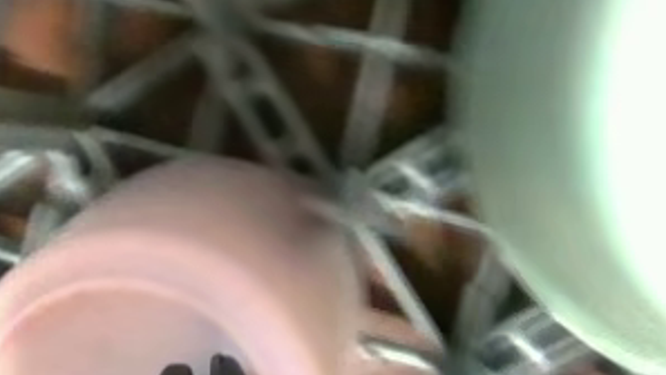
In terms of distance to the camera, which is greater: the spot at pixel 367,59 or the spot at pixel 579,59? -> The spot at pixel 367,59
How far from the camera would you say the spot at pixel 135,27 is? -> 19.2 centimetres
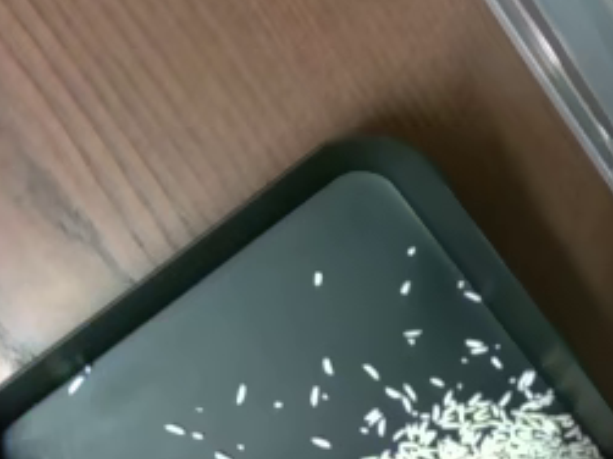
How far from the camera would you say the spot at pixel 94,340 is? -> 28.1 centimetres
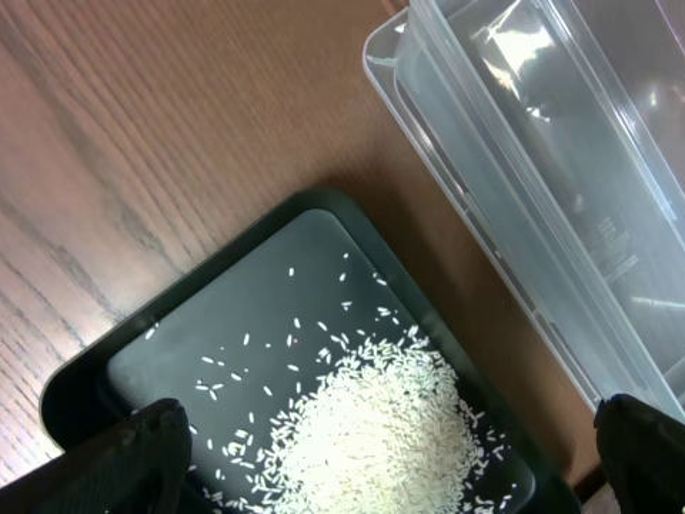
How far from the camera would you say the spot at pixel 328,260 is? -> 28.3 centimetres
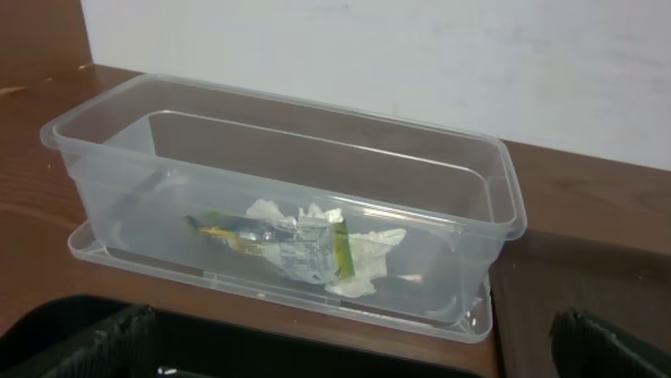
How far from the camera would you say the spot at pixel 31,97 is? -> 57.4 centimetres
